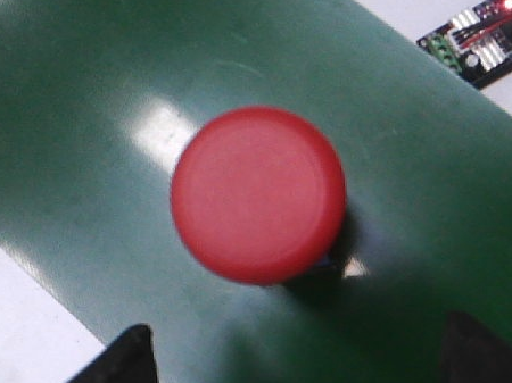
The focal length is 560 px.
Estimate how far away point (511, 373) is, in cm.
8.7
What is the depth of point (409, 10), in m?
0.268
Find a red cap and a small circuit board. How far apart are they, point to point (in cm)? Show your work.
Red cap: at (258, 193), depth ≈ 11.7 cm
Small circuit board: at (484, 42), depth ≈ 25.3 cm
Gap across the image ≈ 11.7 cm
Depth gap = 25.3 − 11.7 = 13.6 cm
Total distance = √(gap across the image² + depth gap²) = √(11.7² + 13.6²) = 17.9 cm
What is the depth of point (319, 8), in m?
0.200
